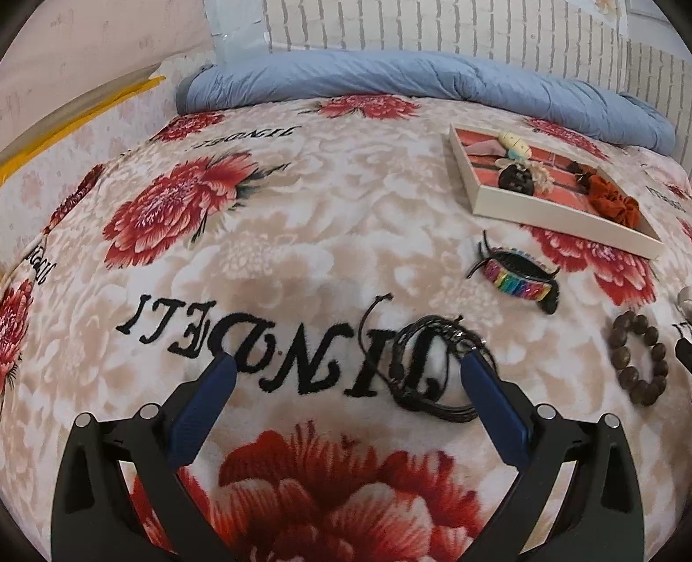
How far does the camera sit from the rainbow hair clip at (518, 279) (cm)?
It's 18.2 centimetres away.

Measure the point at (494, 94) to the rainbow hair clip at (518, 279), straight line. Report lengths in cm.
Approximately 74.9 centimetres.

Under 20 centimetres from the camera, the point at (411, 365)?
yes

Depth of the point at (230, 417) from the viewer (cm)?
14.0 centimetres.

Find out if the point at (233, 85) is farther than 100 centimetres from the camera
no

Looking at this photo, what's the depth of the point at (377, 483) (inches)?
The point at (377, 483) sits about 4.4 inches away.

